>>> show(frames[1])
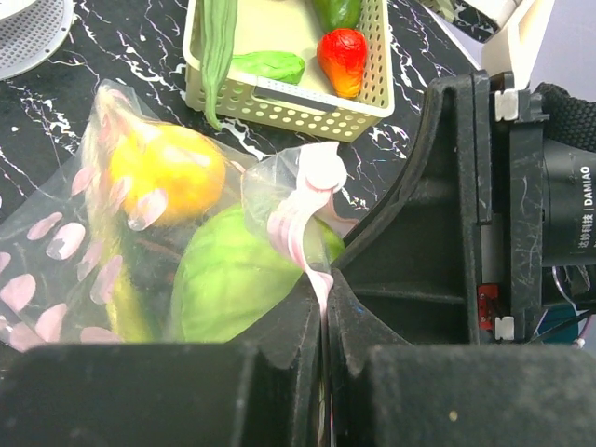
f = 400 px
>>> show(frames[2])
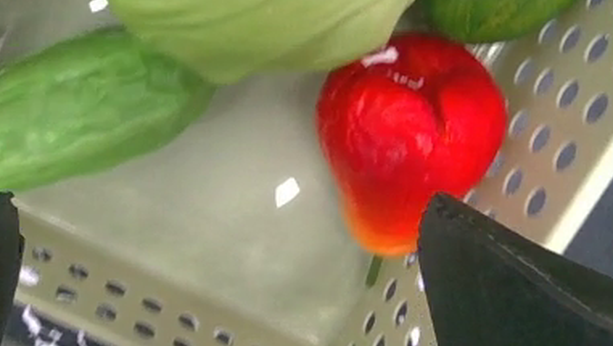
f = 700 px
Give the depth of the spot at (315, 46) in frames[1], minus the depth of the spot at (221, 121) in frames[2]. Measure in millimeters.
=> 250
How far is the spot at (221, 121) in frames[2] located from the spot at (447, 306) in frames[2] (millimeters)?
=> 139
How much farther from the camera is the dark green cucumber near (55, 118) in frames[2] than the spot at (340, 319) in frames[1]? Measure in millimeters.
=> 119
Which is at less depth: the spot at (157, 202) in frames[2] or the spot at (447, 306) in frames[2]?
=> spot at (447, 306) in frames[2]
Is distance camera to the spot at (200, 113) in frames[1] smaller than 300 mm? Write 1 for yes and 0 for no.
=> 0
